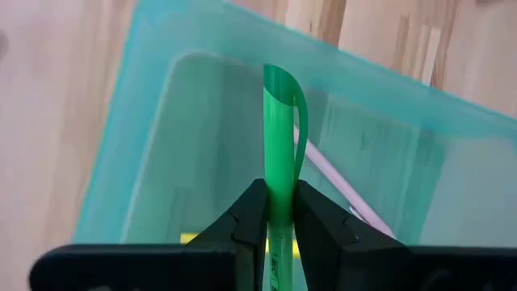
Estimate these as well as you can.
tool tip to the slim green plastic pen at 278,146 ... 2.6 cm
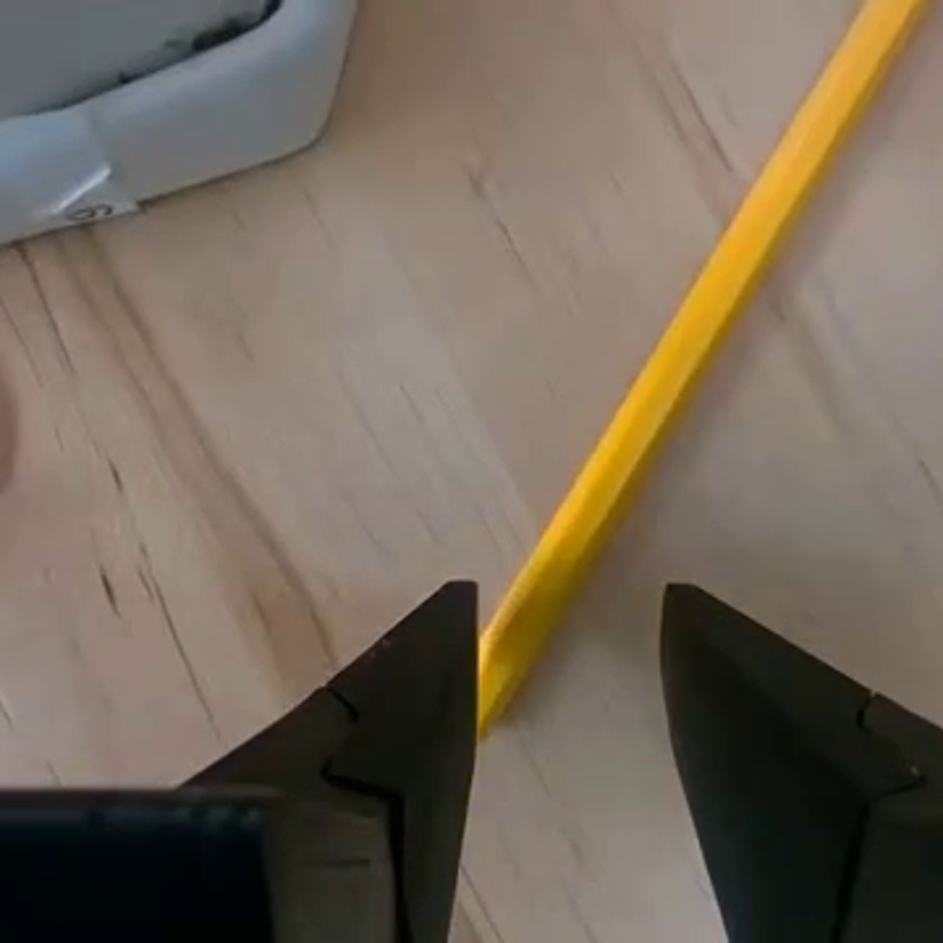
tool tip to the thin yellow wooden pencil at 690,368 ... 3.9 cm
